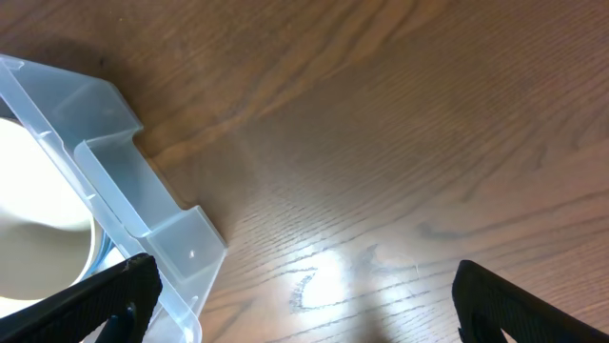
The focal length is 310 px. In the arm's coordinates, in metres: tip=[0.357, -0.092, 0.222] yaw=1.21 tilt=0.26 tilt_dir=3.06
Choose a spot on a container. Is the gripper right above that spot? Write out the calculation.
Container: pixel (70, 109)
Spot straight below the gripper: (319, 163)
Error right in the picture ≈ -0.210 m
Error up in the picture ≈ 0.055 m
Picture right, in the arm's axes = (cos(yaw), sin(yaw)) = (cos(1.21), sin(1.21)) = (0.353, 0.936)
Picture up, in the arm's axes = (-sin(yaw), cos(yaw)) = (-0.936, 0.353)
Move = error right × picture right + error up × picture up = -0.210 × (0.353, 0.936) + 0.055 × (-0.936, 0.353) = (-0.126, -0.177) m
New position = tip + move = (0.357, -0.092) + (-0.126, -0.177) = (0.231, -0.269) m
Length of the move = √((-0.126)² + (-0.177)²) = 0.217 m
Lined up (within 0.02 m)? 0.217 ≥ 0.02, so no
